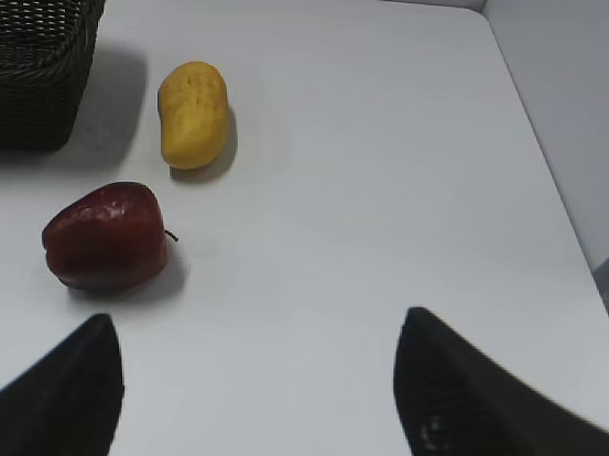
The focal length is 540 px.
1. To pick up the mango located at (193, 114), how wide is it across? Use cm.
6.2 cm.
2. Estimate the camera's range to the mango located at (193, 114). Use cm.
44.5 cm.
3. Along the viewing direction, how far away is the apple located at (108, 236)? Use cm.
34.8 cm.
